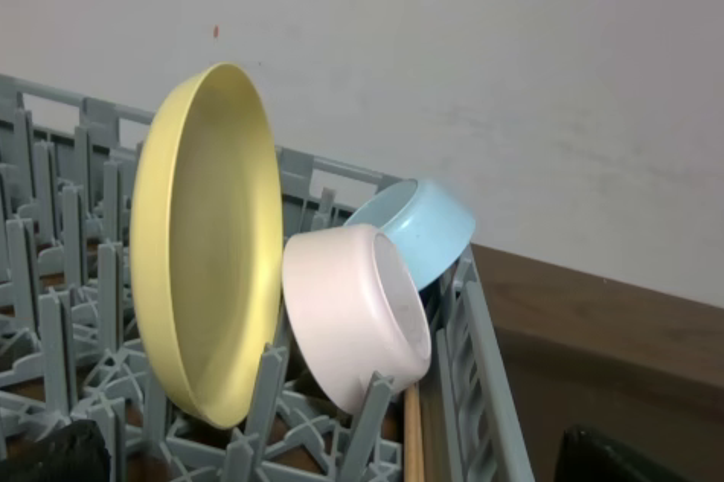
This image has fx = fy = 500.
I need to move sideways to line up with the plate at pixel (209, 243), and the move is 6.5 cm to the left.
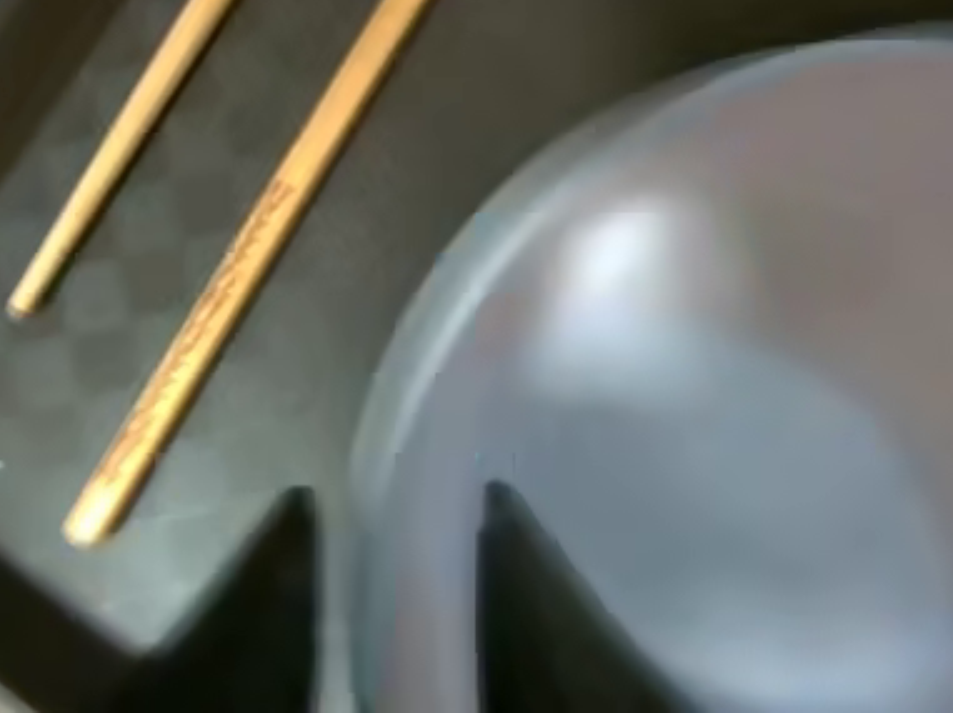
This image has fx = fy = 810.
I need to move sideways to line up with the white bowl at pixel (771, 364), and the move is 5.5 cm to the right.
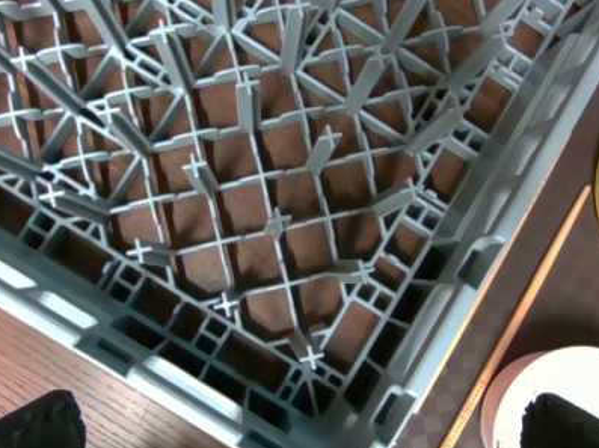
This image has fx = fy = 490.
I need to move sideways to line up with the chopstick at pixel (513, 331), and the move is 15.6 cm to the right.
